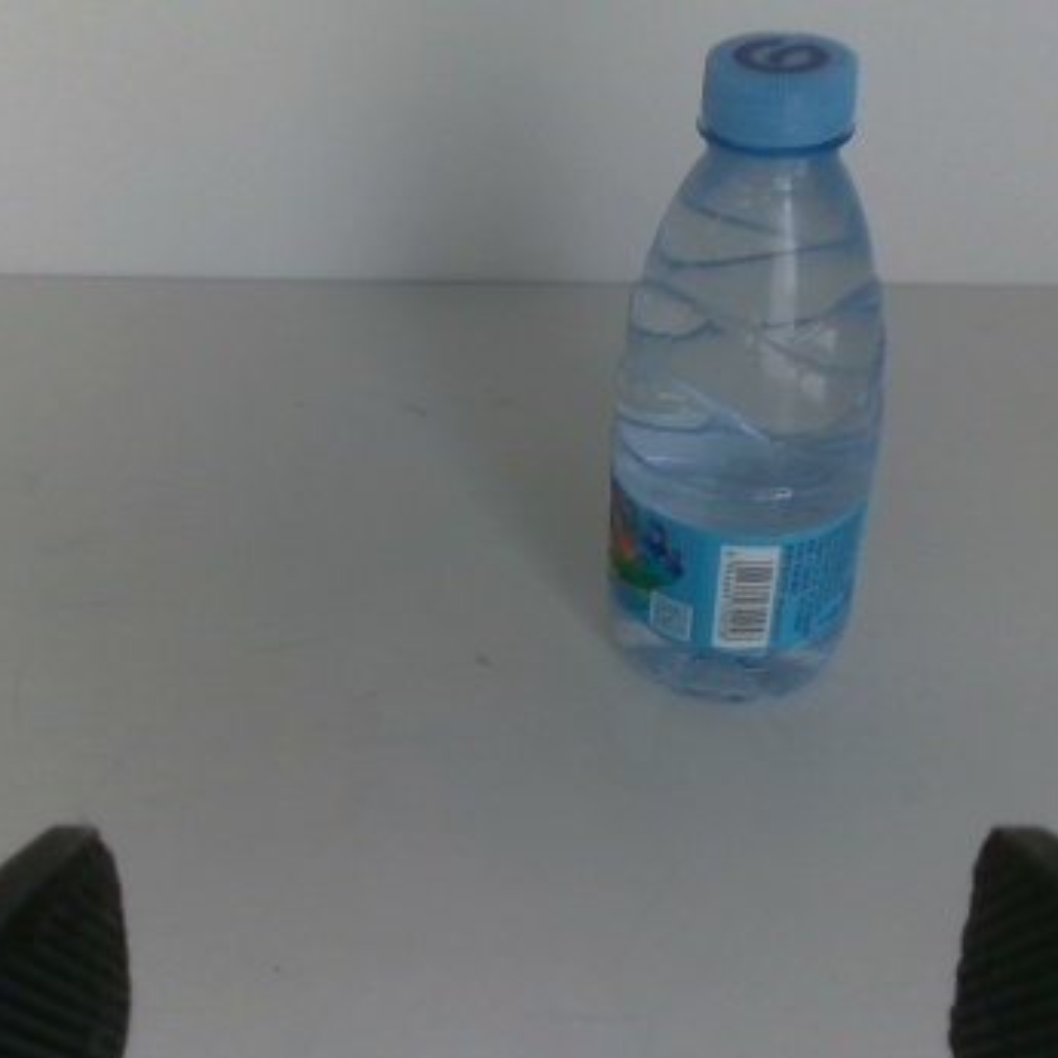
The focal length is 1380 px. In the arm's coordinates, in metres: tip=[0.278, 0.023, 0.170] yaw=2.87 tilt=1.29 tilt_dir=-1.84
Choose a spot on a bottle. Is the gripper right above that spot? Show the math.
Bottle: at (752, 366)
Where the gripper would land: below the picture
Offset right in the picture ≈ 0.052 m
Offset up in the picture ≈ 0.190 m
Picture right, in the arm's axes = (cos(yaw), sin(yaw)) = (cos(2.87), sin(2.87)) = (-0.963, 0.268)
Picture up, in the arm's axes = (-sin(yaw), cos(yaw)) = (-0.268, -0.963)
Move = offset right · picture right + offset up · picture up = 0.052 · (-0.963, 0.268) + 0.190 · (-0.268, -0.963) = (-0.101, -0.169) m
Target = tip + move = (0.278, 0.023) + (-0.101, -0.169) = (0.177, -0.146) m
Length of the move = √((-0.101)² + (-0.169)²) = 0.197 m
Lined up (within 0.02 m)? 0.197 ≥ 0.02, so no
